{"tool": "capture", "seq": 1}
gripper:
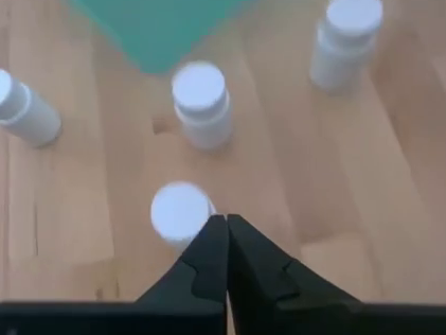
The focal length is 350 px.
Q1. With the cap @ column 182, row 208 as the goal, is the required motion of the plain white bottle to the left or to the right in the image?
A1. Left

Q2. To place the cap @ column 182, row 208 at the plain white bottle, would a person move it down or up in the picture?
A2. Up

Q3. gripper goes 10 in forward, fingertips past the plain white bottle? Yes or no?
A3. Yes

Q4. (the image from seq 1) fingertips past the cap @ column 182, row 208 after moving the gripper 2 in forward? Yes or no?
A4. No

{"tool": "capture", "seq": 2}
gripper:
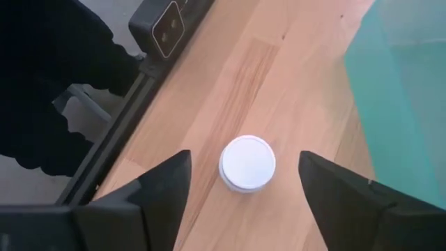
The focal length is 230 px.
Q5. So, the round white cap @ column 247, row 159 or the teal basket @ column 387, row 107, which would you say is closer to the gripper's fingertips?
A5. The round white cap

